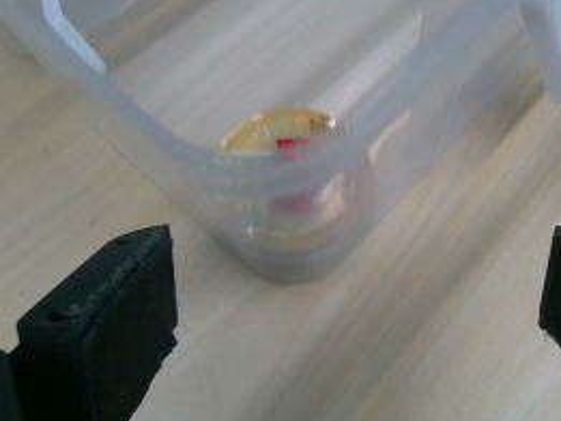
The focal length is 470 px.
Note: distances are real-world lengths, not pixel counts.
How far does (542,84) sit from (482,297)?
0.13 metres

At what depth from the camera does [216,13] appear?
29.1 cm

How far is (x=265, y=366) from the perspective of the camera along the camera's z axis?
0.629 ft

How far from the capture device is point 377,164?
0.751 feet

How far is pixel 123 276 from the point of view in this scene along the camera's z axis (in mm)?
80

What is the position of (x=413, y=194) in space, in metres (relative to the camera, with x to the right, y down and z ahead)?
(0.064, -0.008, 0.219)

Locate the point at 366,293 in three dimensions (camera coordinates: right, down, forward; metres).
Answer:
(0.038, 0.036, 0.200)

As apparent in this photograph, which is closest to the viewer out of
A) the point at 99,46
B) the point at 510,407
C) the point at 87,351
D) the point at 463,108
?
the point at 87,351

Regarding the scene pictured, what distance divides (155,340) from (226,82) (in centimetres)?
20.1

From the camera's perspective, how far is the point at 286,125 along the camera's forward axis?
0.740ft

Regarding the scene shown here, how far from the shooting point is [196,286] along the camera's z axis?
211 mm

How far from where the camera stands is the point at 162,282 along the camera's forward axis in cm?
9.2

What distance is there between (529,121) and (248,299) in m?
0.17

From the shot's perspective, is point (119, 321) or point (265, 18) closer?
point (119, 321)

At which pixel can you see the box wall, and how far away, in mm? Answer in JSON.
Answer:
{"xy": [185, 157], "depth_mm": 126}

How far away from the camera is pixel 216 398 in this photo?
0.19 metres

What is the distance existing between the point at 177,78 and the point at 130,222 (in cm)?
9.1

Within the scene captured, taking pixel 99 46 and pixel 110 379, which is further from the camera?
pixel 99 46
